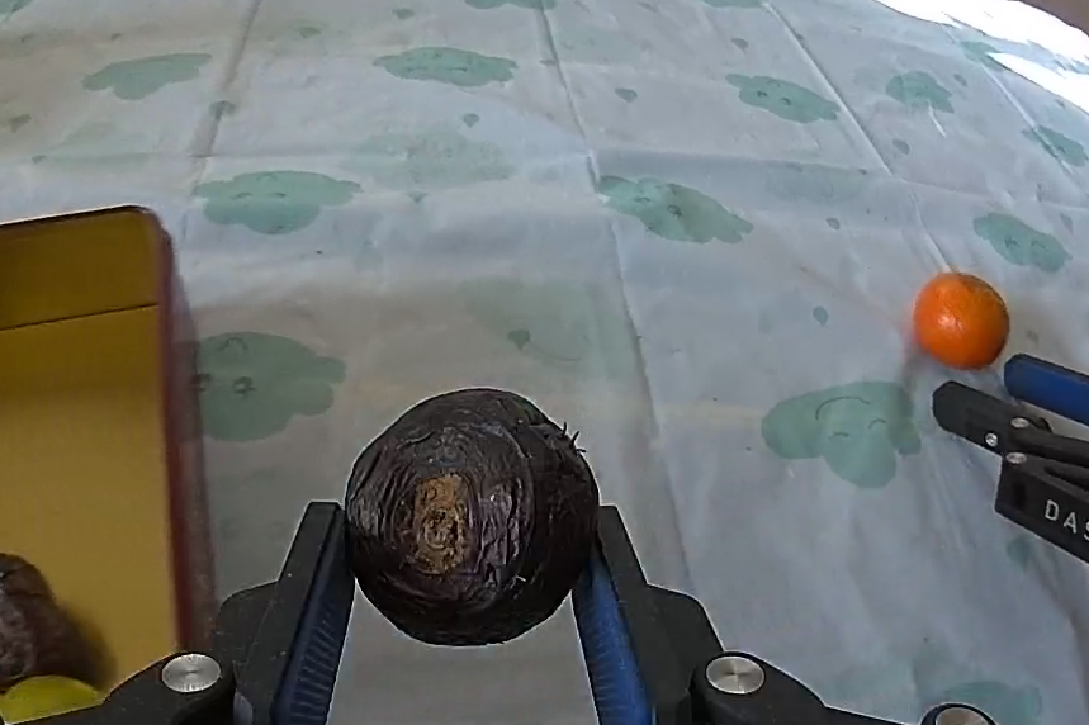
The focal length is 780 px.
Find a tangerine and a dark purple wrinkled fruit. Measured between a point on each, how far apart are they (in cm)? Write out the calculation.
Tangerine: pixel (959, 313), depth ≈ 25.4 cm
Dark purple wrinkled fruit: pixel (472, 502), depth ≈ 10.4 cm
Offset in the image plane ≈ 19.1 cm
Depth offset = 25.4 - 10.4 = 15.0 cm
Distance = sqrt(offset in the image plane^2 + depth offset^2) = sqrt(19.1^2 + 15.0^2) = 24.3 cm
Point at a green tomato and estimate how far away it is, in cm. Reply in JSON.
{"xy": [43, 696], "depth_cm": 14.8}
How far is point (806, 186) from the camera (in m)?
0.339
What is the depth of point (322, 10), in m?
0.419
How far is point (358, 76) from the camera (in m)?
0.371
